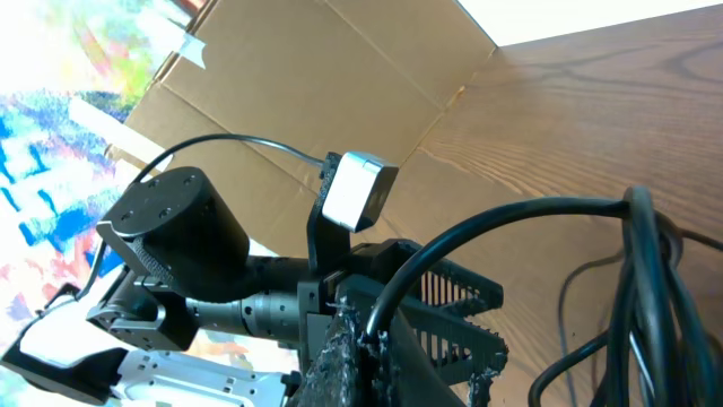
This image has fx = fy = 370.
the spot at pixel column 569, row 356 distance from viewpoint = 36 centimeters
measured depth of the spot at pixel column 572, row 387 = 36 centimeters
nearer item, the spot at pixel column 665, row 123 vs the spot at pixel column 64, row 280 = the spot at pixel column 665, row 123
direct distance the spot at pixel column 572, row 387–the spot at pixel column 64, row 280 = 107 centimeters
the spot at pixel column 591, row 227 distance from viewpoint = 45 centimeters
distant one of the spot at pixel column 236, row 211, the spot at pixel column 414, row 228 = the spot at pixel column 236, row 211
